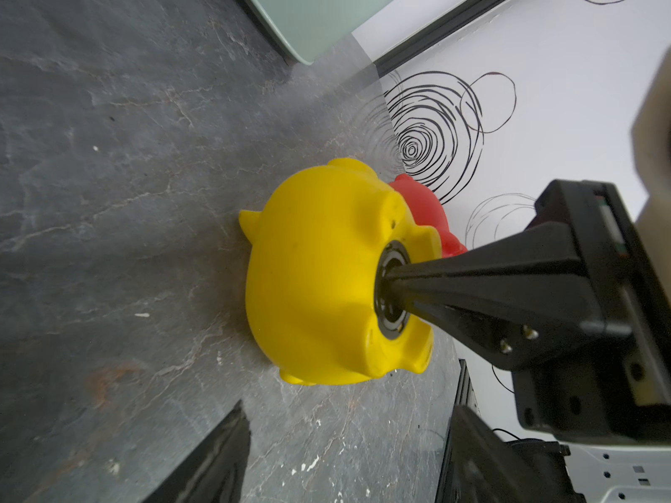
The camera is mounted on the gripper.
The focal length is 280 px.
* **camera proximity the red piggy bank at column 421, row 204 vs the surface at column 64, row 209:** The surface at column 64, row 209.
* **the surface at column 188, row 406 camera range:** 13.3cm.
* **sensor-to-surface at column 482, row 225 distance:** 64.7cm.
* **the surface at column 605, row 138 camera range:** 53.1cm.
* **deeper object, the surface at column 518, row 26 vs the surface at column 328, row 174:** The surface at column 518, row 26.
